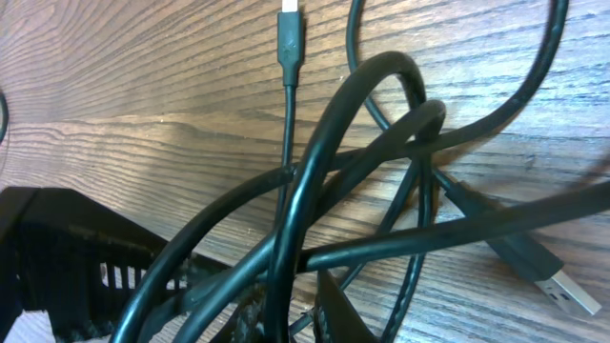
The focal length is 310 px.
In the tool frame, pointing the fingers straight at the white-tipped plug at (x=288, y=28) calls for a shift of 0.7 centimeters left and 7.2 centimeters up.
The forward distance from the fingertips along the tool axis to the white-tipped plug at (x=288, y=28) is 9.1 centimeters.
